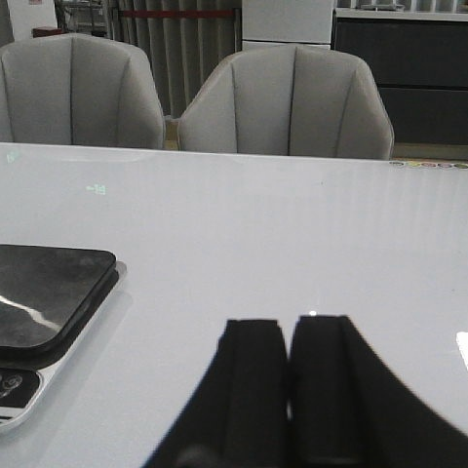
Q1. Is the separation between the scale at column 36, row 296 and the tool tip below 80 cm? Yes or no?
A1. Yes.

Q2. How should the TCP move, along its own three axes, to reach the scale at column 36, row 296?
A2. Left: 19.7 cm, down: 12.0 cm, forward: 24.2 cm.

